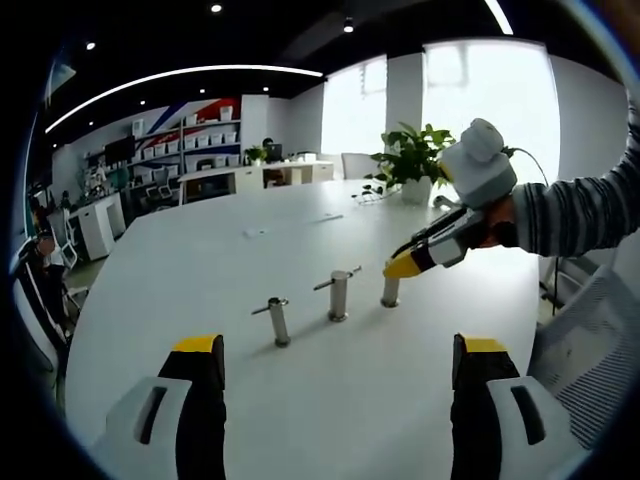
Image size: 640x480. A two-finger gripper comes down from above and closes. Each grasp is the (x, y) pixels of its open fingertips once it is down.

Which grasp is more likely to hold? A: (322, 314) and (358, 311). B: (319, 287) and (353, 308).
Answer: B

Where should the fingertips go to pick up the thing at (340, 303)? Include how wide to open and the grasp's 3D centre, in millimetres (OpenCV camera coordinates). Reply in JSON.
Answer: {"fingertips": [[323, 290], [348, 305]], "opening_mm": 41, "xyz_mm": [3, 64, 248]}

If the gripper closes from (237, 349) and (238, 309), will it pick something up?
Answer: No

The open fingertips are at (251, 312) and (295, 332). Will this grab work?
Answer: Yes

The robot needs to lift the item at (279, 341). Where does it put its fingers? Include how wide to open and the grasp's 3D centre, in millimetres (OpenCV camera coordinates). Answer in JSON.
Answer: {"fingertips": [[260, 335], [289, 306]], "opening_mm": 53, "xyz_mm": [-61, 81, 212]}

